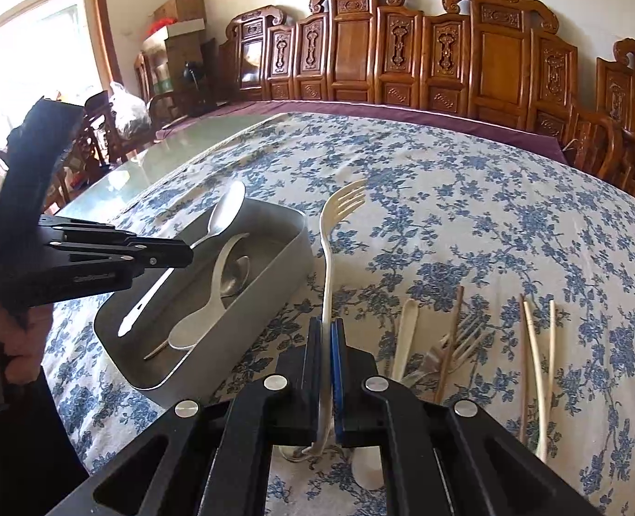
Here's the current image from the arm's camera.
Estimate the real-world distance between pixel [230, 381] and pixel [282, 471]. approximately 8.4 centimeters
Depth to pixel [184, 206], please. approximately 42.1 centimeters
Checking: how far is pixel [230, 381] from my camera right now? approximately 20.6 centimeters
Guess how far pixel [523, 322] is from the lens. approximately 20.0 centimeters
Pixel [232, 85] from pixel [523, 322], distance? approximately 203.2 centimeters
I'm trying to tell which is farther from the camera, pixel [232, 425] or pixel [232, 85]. pixel [232, 85]
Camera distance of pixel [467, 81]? approximately 90.8 centimeters
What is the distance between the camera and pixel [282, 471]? approximately 15.0 centimeters
